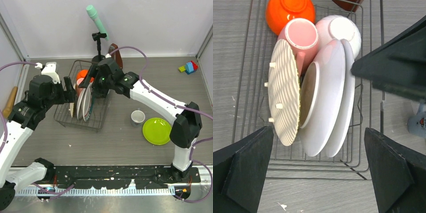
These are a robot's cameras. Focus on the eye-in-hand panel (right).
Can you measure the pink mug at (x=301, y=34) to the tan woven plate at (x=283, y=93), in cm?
Approximately 11.3 cm.
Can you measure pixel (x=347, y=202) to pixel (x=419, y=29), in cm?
Approximately 38.3 cm.
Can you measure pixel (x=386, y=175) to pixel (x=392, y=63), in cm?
Approximately 9.7 cm.
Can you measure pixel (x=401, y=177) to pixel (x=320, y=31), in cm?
Approximately 35.8 cm.
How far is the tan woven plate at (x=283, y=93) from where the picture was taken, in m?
Looks like 0.277 m.
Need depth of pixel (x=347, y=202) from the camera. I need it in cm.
41.9 cm from the camera.
